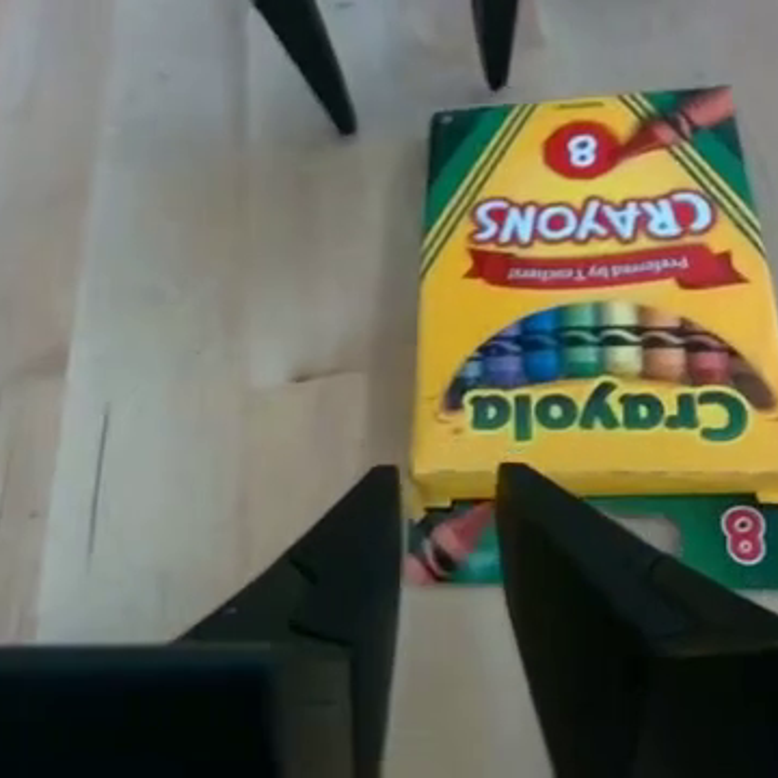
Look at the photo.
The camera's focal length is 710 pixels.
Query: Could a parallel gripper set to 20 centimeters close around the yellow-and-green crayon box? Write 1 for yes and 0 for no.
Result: 1
